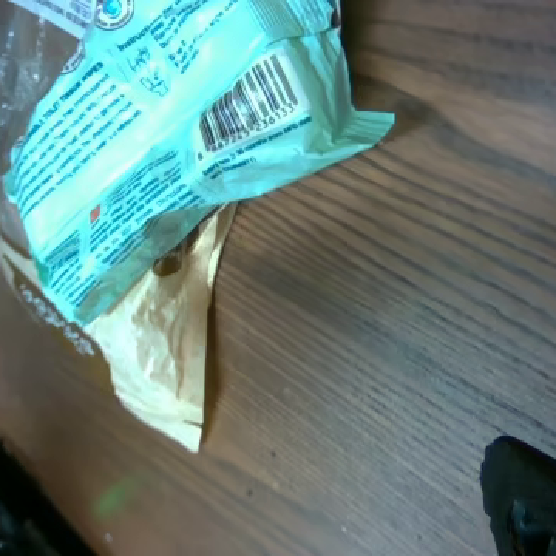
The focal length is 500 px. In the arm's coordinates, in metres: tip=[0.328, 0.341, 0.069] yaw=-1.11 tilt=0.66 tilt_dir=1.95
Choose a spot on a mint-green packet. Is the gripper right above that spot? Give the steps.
Mint-green packet: pixel (198, 113)
Where the gripper would land: (399, 319)
Offset right in the picture ≈ -0.044 m
Offset up in the picture ≈ 0.059 m
Picture right, in the arm's axes = (cos(yaw), sin(yaw)) = (cos(-1.11), sin(-1.11)) = (0.445, -0.896)
Picture up, in the arm's axes = (-sin(yaw), cos(yaw)) = (0.896, 0.445)
Move = offset right * picture right + offset up * picture up = -0.044 * (0.445, -0.896) + 0.059 * (0.896, 0.445) = (0.033, 0.066) m
New position = tip + move = (0.328, 0.341) + (0.033, 0.066) = (0.361, 0.407) m
Length of the move = sqrt(0.033^2 + 0.066^2) = 0.074 m
Lined up (within 0.02 m)? 0.074 >= 0.02, so no
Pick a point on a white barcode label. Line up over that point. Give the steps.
White barcode label: pixel (264, 101)
Where the gripper would land: (399, 319)
Offset right in the picture ≈ -0.025 m
Offset up in the picture ≈ 0.063 m
Picture right, in the arm's axes = (cos(yaw), sin(yaw)) = (cos(-1.11), sin(-1.11)) = (0.445, -0.896)
Picture up, in the arm's axes = (-sin(yaw), cos(yaw)) = (0.896, 0.445)
Move = offset right * picture right + offset up * picture up = -0.025 * (0.445, -0.896) + 0.063 * (0.896, 0.445) = (0.045, 0.050) m
New position = tip + move = (0.328, 0.341) + (0.045, 0.050) = (0.373, 0.391) m
Length of the move = sqrt(0.045^2 + 0.050^2) = 0.067 m
Lined up already (within 0.02 m)? 0.067 >= 0.02, so no
